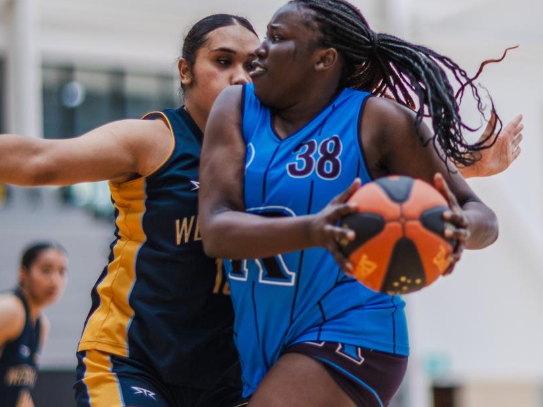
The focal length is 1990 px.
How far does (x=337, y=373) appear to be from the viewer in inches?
203

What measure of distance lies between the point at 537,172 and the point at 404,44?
3408cm

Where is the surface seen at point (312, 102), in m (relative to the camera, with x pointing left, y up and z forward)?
(-0.11, 0.28, 5.53)

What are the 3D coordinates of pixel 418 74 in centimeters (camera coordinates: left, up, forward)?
(-42, 37, 562)

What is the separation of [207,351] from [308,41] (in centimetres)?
128

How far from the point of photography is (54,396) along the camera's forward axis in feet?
67.6

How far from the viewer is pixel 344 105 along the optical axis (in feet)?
17.9

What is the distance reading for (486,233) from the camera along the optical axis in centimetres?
524

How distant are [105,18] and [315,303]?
101ft

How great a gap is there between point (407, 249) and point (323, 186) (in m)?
0.58

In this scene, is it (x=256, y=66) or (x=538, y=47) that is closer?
(x=256, y=66)

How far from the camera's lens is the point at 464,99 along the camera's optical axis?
3854 cm

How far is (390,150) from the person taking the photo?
534 centimetres

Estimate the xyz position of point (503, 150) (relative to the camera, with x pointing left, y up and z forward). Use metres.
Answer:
(-0.75, 0.17, 6.46)

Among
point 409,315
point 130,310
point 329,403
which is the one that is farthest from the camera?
point 409,315

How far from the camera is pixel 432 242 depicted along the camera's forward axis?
4690 millimetres

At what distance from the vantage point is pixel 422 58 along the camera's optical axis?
5.65 m

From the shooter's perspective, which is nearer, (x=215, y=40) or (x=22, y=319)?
(x=215, y=40)

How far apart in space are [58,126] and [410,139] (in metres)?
32.8

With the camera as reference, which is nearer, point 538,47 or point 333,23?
point 333,23

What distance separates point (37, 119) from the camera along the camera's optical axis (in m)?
33.0

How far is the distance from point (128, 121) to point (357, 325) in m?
1.22

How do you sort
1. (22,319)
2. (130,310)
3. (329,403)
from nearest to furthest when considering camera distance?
(329,403) < (130,310) < (22,319)
